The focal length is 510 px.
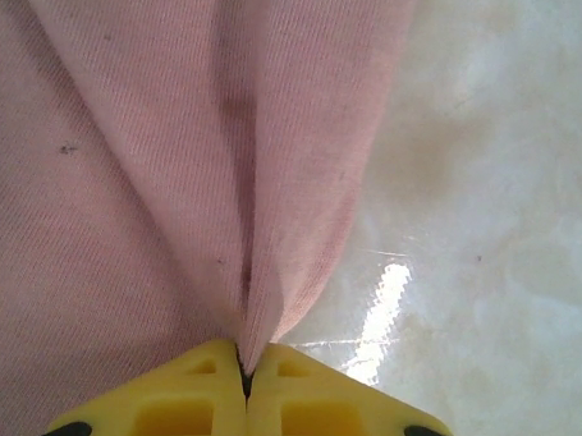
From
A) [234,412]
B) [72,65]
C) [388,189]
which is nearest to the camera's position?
[234,412]

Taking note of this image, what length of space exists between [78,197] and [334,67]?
57 mm

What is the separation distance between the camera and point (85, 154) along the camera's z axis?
0.09 m

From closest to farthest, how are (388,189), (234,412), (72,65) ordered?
1. (234,412)
2. (72,65)
3. (388,189)

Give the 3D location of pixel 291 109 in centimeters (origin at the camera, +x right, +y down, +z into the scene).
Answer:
(0.0, -2.1, 9.7)

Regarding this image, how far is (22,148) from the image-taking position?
0.09 meters

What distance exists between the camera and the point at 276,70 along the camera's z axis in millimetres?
97

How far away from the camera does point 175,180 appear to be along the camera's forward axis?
3.68 inches

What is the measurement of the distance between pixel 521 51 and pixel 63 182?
0.364 ft

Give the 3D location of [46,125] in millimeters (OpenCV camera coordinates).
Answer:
(-47, -18, 92)

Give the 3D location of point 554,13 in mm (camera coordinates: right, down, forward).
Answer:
(67, -52, 131)

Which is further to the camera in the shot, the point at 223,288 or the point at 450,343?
the point at 450,343

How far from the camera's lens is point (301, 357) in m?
0.09

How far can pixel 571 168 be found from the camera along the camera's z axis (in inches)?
4.98

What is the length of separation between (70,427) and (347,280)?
6.1 centimetres

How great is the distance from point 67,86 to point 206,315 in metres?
0.05

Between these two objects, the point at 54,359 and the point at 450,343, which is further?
the point at 450,343

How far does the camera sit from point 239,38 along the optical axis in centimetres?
10.2

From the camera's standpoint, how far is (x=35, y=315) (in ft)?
0.28

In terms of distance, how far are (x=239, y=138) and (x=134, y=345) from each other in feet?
0.14

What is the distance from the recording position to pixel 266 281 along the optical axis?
0.09 metres

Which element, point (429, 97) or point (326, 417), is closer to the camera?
point (326, 417)

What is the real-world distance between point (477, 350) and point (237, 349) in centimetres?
5.6
